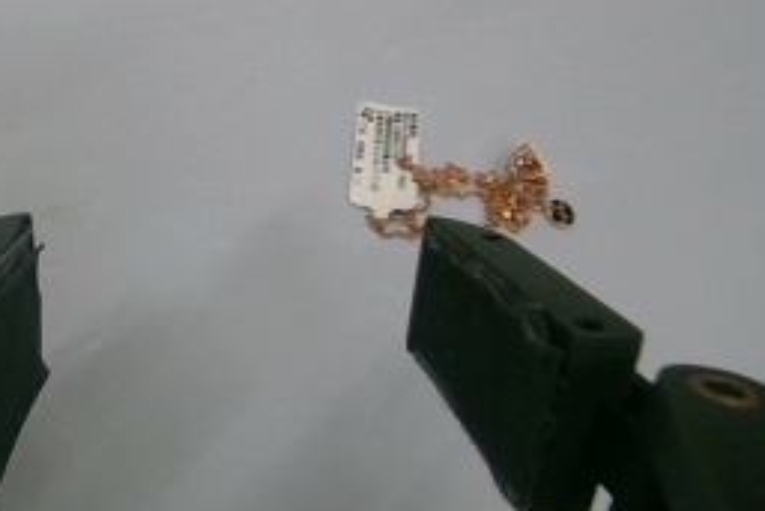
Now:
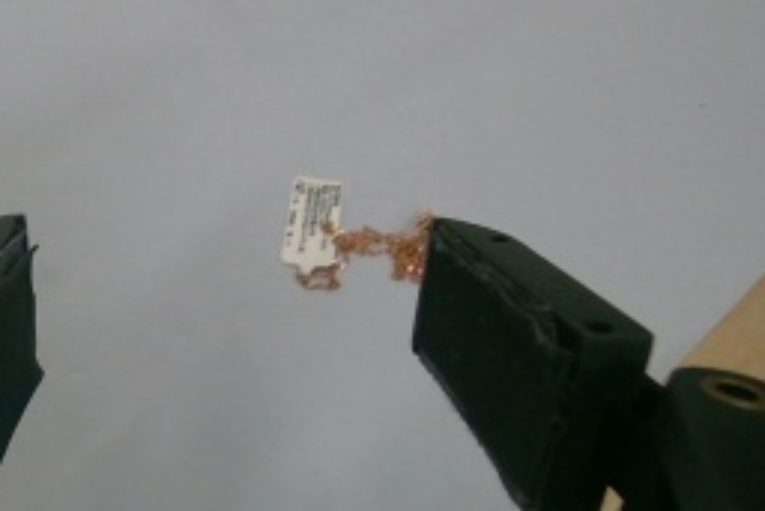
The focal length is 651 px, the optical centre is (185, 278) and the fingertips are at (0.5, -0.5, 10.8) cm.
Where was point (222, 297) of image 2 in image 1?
[277, 246]
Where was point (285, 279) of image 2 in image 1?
[355, 224]
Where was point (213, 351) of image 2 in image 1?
[268, 314]
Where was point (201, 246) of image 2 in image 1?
[248, 183]
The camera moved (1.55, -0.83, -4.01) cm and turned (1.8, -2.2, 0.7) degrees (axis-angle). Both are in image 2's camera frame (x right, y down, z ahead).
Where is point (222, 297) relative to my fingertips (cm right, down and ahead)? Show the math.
In image 1: (277, 246)
Lens distortion: small
With the camera's turn undone = (277, 246) rotated by (-1.8, 2.2, -0.7) degrees = (302, 265)
Shift in x = 302 - 222 = 80 px
Pixels from centre = 302 - 185 = 117 px
Depth = (focal length * move right - pixels from centre * move ahead) / shift = (651 * 1.55 - 117 * (-4.01)) / 80 = (1009.05 - (-469.17)) / 80 = 1478.22 / 80 = 18.5 cm
Right of the camera = (x - centre x) * depth / focal length = (222 - 185) * 18.5 / 651 = 1.1 cm
Down from the camera = (y - centre y) * depth / focal length = (297 - 278) * 18.5 / 651 = 0.5 cm
From the fingertips = (right, down, depth) - fingertips = (1.1, 0.5, 18.5) - (0.5, -0.5, 10.8) = (0.6, 1.0, 7.7) cm
Between the fingers? no
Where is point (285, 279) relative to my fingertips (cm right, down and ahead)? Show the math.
In image 1: (355, 224)
Lens distortion: small
With the camera's turn undone = (355, 224) rotated by (-1.8, 2.2, -0.7) degrees = (381, 242)
Shift in x = 381 - 285 = 96 px
Pixels from centre = 381 - 185 = 196 px
Depth = (focal length * move right - pixels from centre * move ahead) / shift = (651 * 1.55 - 196 * (-4.01)) / 96 = (1009.05 - (-785.96)) / 96 = 1795.01 / 96 = 18.7 cm
Right of the camera = (x - centre x) * depth / focal length = (285 - 185) * 18.7 / 651 = 2.9 cm
Down from the camera = (y - centre y) * depth / focal length = (279 - 278) * 18.7 / 651 = 0.0 cm
From the fingertips = (right, down, depth) - fingertips = (2.9, 0.0, 18.7) - (0.5, -0.5, 10.8) = (2.4, 0.5, 7.9) cm
Between the fingers? no
